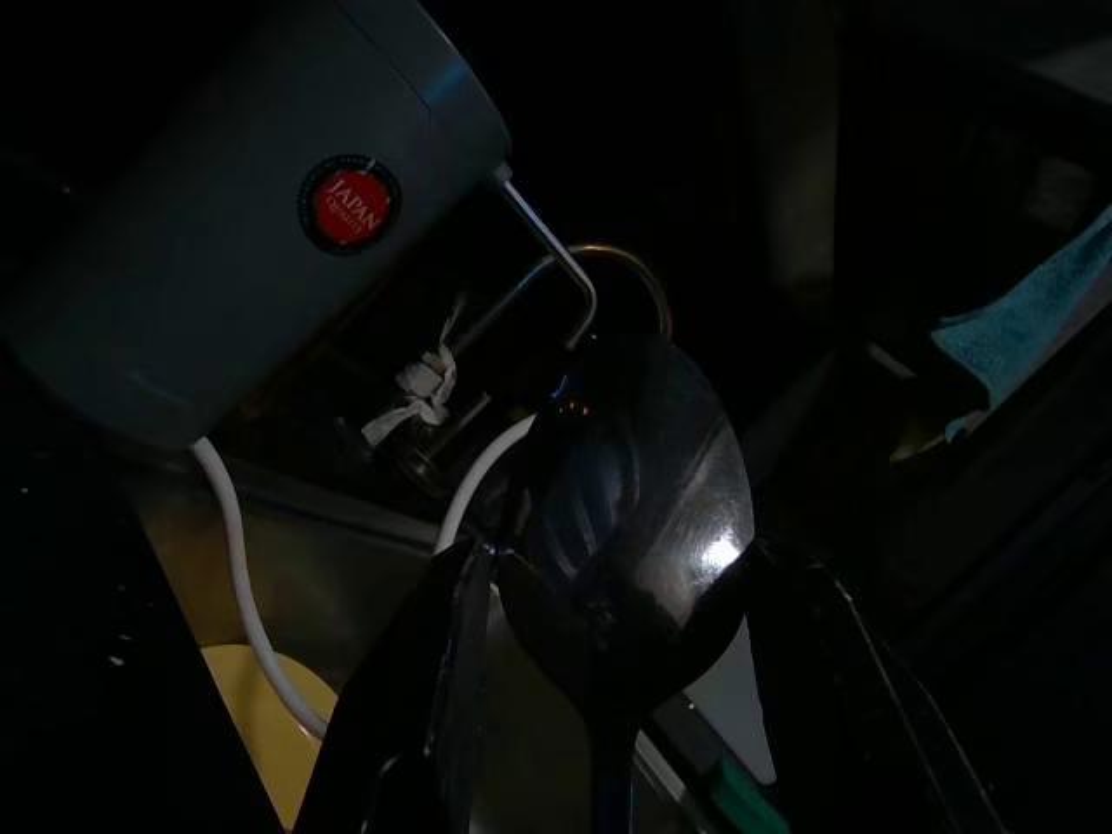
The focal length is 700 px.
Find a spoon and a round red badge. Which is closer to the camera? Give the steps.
Spoon: at (652, 503), depth ≈ 10.6 cm
Round red badge: at (348, 207), depth ≈ 31.0 cm
Depths: 10.6 < 31.0
Answer: spoon
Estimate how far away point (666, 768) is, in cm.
69.2
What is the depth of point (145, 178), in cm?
29.0
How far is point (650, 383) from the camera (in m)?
0.120
